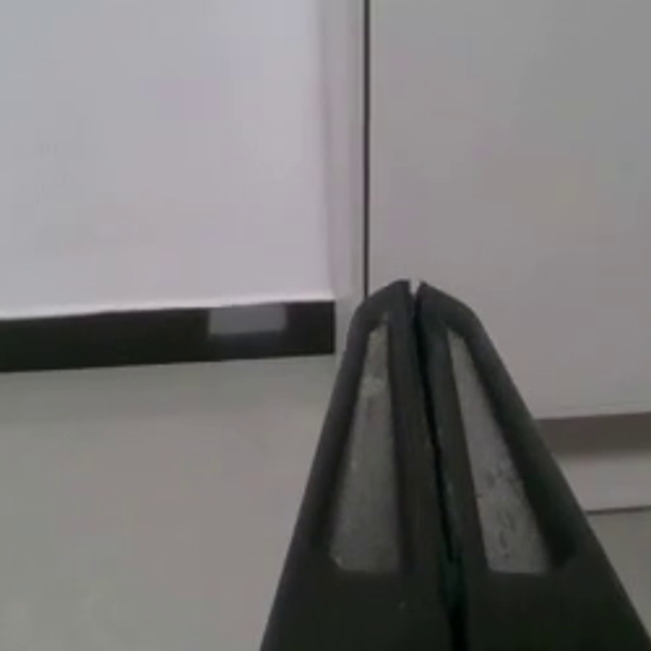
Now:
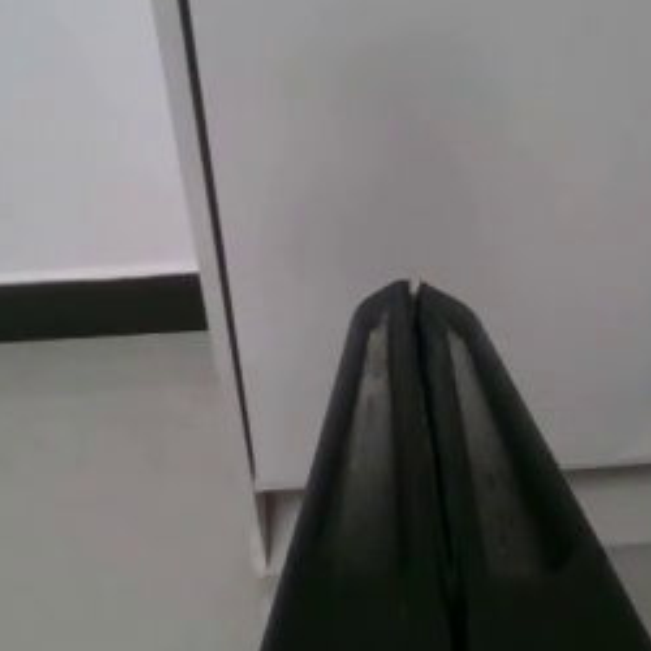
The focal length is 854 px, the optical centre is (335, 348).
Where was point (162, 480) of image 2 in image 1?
[277, 461]
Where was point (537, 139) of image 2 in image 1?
[595, 122]
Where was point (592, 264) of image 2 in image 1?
[632, 221]
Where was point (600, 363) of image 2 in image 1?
[639, 308]
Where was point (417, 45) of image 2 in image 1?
[522, 56]
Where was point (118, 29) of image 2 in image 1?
[260, 100]
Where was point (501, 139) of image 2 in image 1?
[572, 122]
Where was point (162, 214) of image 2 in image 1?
[276, 249]
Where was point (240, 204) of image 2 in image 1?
[401, 168]
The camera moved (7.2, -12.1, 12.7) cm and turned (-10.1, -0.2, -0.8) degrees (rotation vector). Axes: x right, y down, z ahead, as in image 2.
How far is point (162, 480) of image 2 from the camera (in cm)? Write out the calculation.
Match in image 1: (277, 461)
Lens distortion: small
Corrected for the turn = (277, 461) rotated by (10.1, 0.2, 0.8) degrees = (280, 309)
Shift in y = 309 - 480 = -171 px
Pixels from centre = 309 - 348 = -39 px
Depth = (focal length × move down - pixels from centre × move ahead) / shift = (854 × (-12.1) - (-39) × 12.7) / (-171) = (-10333.4 - (-495.3)) / (-171) = -9838.1 / (-171) = 57.5 cm
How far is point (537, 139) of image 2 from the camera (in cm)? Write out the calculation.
Match in image 1: (595, 122)
Lens distortion: small
Corrected for the turn = (595, 122) rotated by (10.1, 0.2, 0.8) degrees = (620, -45)
Shift in y = -45 - 139 = -184 px
Pixels from centre = -45 - 348 = -393 px
Depth = (focal length × move down - pixels from centre × move ahead) / shift = (854 × (-12.1) - (-393) × 12.7) / (-184) = (-10333.4 - (-4991.1)) / (-184) = -5342.3 / (-184) = 29.0 cm
